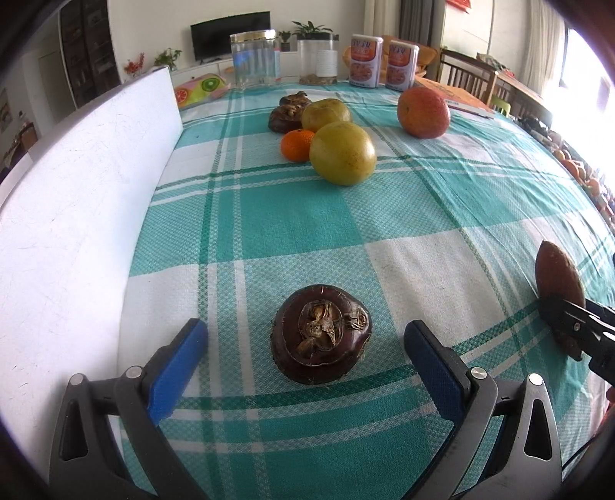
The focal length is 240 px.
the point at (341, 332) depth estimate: 9 cm
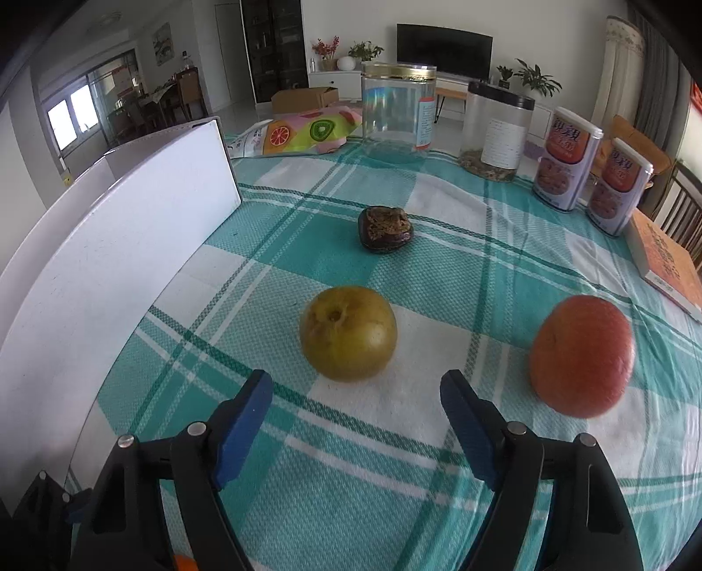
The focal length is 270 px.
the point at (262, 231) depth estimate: 23 cm
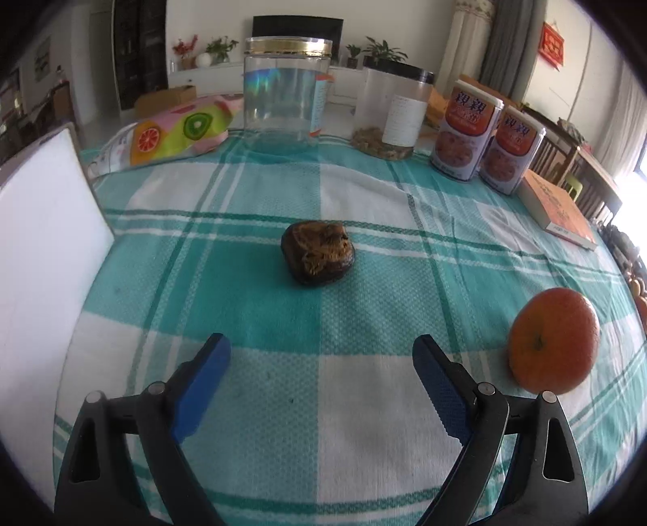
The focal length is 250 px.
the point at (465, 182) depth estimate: 27 cm
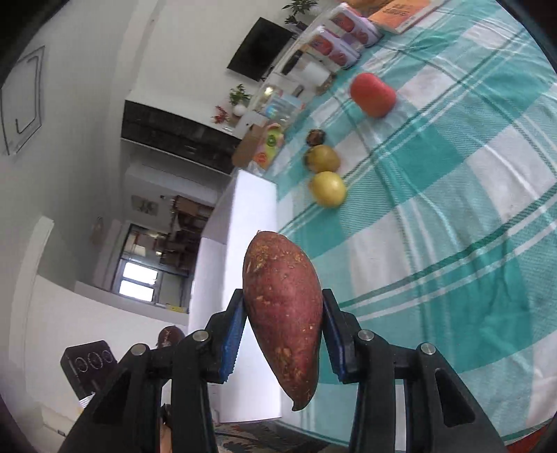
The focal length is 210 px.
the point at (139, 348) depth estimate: 6 cm
